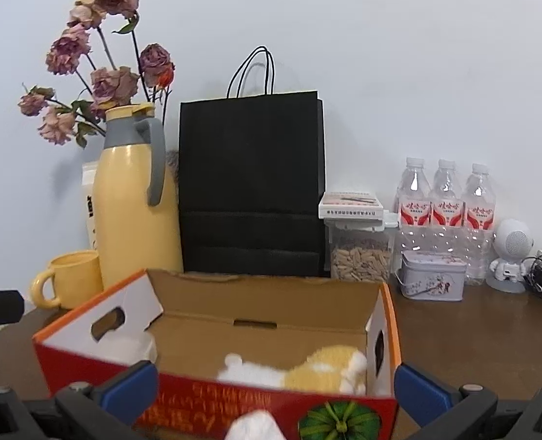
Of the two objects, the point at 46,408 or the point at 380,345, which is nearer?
the point at 46,408

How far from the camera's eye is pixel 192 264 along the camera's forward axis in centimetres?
65.9

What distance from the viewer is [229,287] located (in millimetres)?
470

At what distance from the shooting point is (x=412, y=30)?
59.8 centimetres

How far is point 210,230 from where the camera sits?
2.102 ft

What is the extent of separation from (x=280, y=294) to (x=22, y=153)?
902 mm

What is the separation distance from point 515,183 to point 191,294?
0.63 m

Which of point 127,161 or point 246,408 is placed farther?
point 127,161

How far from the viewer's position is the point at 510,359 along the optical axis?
0.35m

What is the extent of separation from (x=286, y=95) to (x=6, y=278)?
1.07 metres

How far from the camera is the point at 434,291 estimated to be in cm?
53.8

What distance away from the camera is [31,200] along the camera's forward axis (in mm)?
885

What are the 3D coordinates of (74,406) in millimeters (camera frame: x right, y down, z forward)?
(-48, 42, 69)

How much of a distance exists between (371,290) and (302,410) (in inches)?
9.14

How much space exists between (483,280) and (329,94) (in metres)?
0.46

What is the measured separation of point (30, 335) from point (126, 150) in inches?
12.37

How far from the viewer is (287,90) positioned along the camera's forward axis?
2.228 feet

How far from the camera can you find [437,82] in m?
0.61

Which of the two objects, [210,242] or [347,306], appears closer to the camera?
[347,306]

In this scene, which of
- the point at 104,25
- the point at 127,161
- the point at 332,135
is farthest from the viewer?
the point at 104,25

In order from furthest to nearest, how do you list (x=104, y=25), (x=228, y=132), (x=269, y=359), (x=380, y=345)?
1. (x=104, y=25)
2. (x=228, y=132)
3. (x=269, y=359)
4. (x=380, y=345)

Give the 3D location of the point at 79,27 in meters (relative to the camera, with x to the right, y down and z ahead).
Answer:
(-0.321, -0.344, 0.494)

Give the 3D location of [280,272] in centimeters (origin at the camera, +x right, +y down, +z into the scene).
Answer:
(1.6, 8.9, 61.6)
